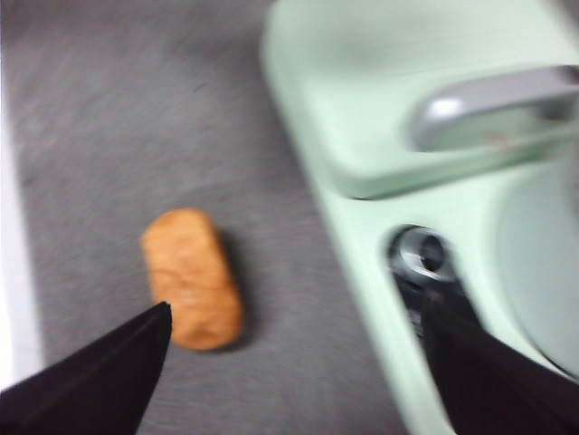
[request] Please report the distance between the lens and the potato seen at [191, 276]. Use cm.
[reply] It's roughly 26.2 centimetres from the lens.
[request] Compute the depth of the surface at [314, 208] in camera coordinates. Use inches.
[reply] The camera is 13.3 inches from the surface at [314, 208].
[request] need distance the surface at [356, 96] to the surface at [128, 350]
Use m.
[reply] Approximately 0.227 metres.
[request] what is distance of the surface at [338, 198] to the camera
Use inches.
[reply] About 11.1 inches.
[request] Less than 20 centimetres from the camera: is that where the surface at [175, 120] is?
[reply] no
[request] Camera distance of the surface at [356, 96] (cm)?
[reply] It's roughly 27.6 centimetres from the lens.
